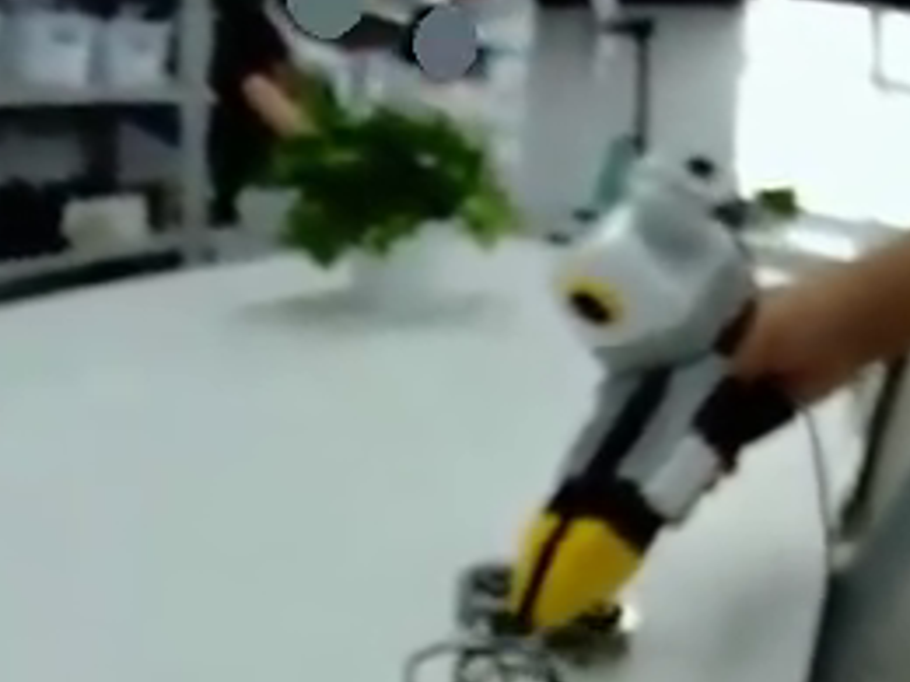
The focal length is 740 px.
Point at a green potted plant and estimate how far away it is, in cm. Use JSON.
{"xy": [383, 176], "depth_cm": 89.2}
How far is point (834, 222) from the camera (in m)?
4.102
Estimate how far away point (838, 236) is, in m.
4.097
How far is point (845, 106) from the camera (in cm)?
388.7
